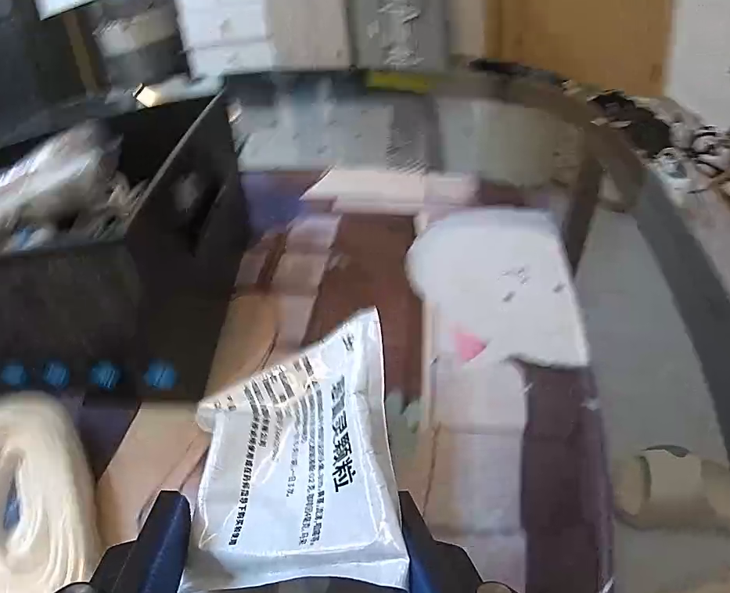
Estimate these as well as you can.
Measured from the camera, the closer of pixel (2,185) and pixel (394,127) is pixel (2,185).
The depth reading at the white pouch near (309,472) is 11.5 centimetres.
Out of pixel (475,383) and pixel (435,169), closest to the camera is pixel (475,383).
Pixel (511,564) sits 11.6 centimetres from the camera.
